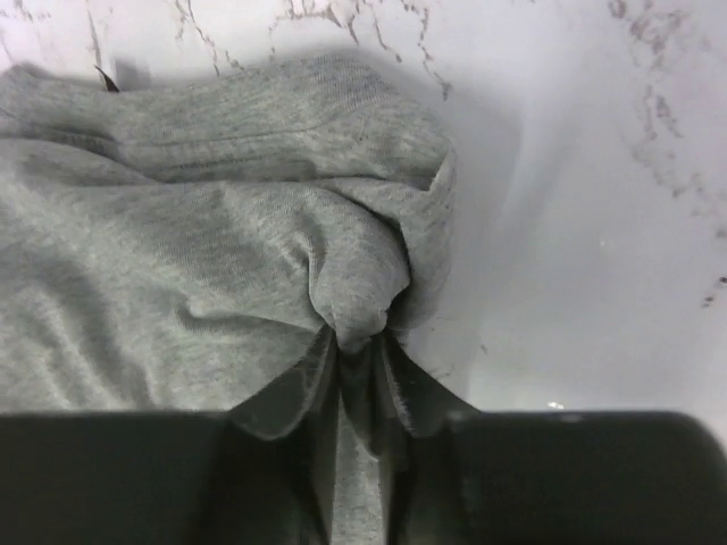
**Question:** Give the depth of the point at (x=442, y=141) relative to the camera. Report lengths in millimetres.
**Answer:** Approximately 117 millimetres.

**Question:** In terms of depth, which comes first from the camera: the grey cloth at (x=358, y=341) or the point at (x=18, y=118)?
**Answer:** Going with the grey cloth at (x=358, y=341).

**Question:** How far is the point at (x=499, y=97) from me, looking through this camera in millimetres?
**Answer:** Maybe 114 millimetres.

**Question:** I wonder if the point at (x=633, y=259) is further away from the camera than the point at (x=243, y=228). Write 1 for yes and 0 for no.
**Answer:** 0

**Question:** How far away does the point at (x=667, y=311) sit from the point where this was shot in millimetres?
**Answer:** 117 millimetres.

**Question:** Estimate the real-world distance between the point at (x=291, y=28) and the grey cloth at (x=358, y=341). Report lengths in millimetres.
**Answer:** roughly 92 millimetres

**Question:** Let me know whether the point at (x=291, y=28) is farther from the camera than 300 millimetres. Write 1 for yes and 0 for no.
**Answer:** 0

